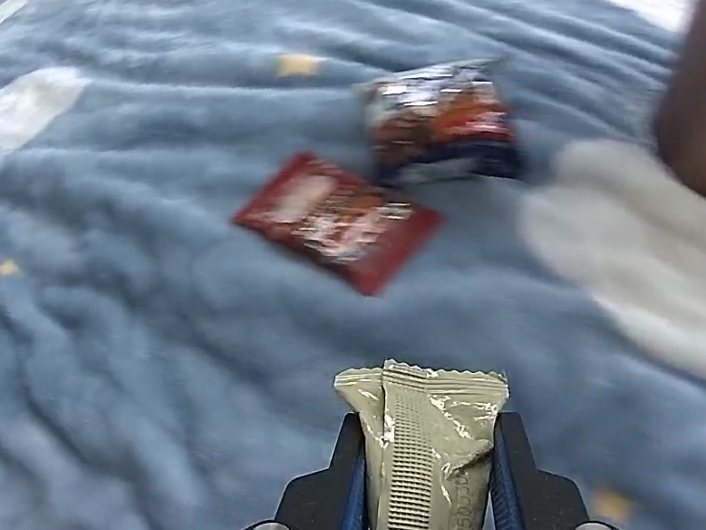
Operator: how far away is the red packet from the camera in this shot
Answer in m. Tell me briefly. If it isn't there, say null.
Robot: Roughly 0.256 meters.
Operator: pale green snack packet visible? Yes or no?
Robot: Yes.
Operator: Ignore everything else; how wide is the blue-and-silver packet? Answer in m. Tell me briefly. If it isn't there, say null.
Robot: Best guess: 0.068 meters.
